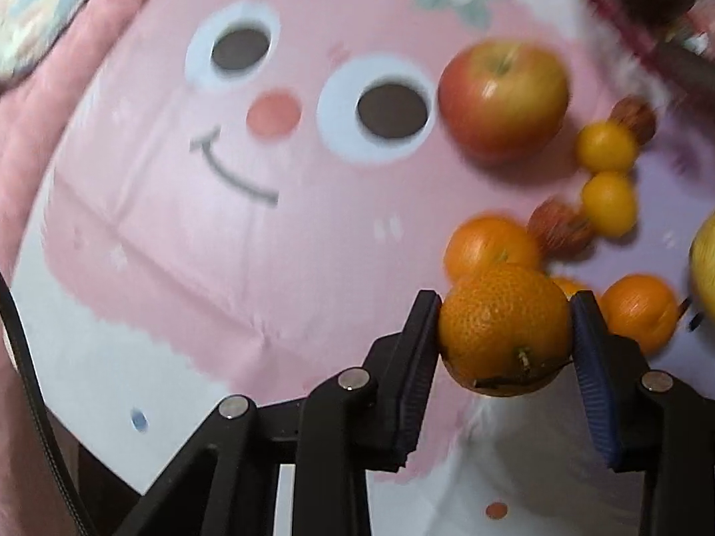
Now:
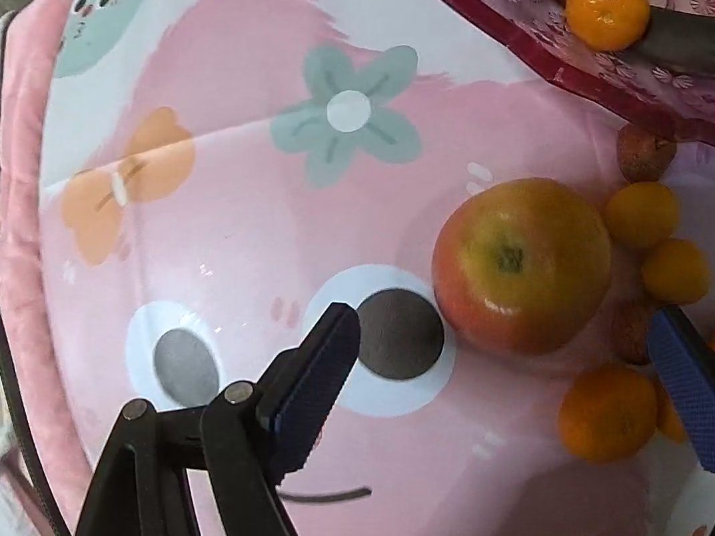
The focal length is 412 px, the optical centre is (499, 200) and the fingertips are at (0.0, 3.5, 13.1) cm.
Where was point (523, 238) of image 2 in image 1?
[518, 58]
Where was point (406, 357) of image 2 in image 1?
[387, 123]
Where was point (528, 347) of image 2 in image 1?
[477, 147]
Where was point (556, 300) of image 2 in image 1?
[517, 98]
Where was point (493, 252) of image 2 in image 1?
[497, 58]
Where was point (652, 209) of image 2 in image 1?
[617, 141]
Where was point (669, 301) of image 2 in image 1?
[594, 224]
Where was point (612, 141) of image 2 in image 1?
[612, 104]
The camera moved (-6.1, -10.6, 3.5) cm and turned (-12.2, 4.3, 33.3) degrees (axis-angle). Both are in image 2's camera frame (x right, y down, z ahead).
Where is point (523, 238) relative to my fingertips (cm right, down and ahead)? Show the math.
Same point in image 1: (518, 58)
Lens distortion: small
Corrected for the turn = (518, 58) rotated by (12.2, -4.3, -33.3) degrees = (372, -22)
Shift in y = -22 − 238 = -260 px
Pixels from centre = -22 − 200 = -222 px
Depth = (focal length × move down − pixels from centre × move ahead) / shift = (412 × (-10.6) − (-222) × 3.5) / (-260) = (-4367.2 − (-777)) / (-260) = -3590.2 / (-260) = 13.8 cm
Right of the camera = (x − centre x) × depth / focal length = (523 − 499) × 13.8 / 412 = 0.8 cm
Down from the camera = (y − centre y) × depth / focal length = (238 − 200) × 13.8 / 412 = 1.3 cm
From the fingertips = (right, down, depth) − fingertips = (0.8, 1.3, 13.8) − (0.0, 3.5, 13.1) = (0.8, -2.2, 0.7) cm
If I closed now, would that point be between the fingertips? no
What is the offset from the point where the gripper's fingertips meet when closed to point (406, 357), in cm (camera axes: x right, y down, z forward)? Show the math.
Same point in image 1: (387, 123)
Lens distortion: small
Corrected for the turn = (387, 123) rotated by (12.2, -4.3, -33.3) degrees = (297, 120)
Shift in y = 120 − 357 = -237 px
Pixels from centre = 120 − 200 = -80 px
Depth = (focal length × move down − pixels from centre × move ahead) / shift = (412 × (-10.6) − (-80) × 3.5) / (-237) = (-4367.2 − (-280)) / (-237) = -4087.2 / (-237) = 17.2 cm
Right of the camera ≈ -4.2 cm
Down from the camera ≈ 7.0 cm
From the fingertips = (right, down, depth) − fingertips = (-4.2, 7.0, 17.2) − (0.0, 3.5, 13.1) = (-4.2, 3.5, 4.1) cm
If I closed now, would that point be between the fingertips? no
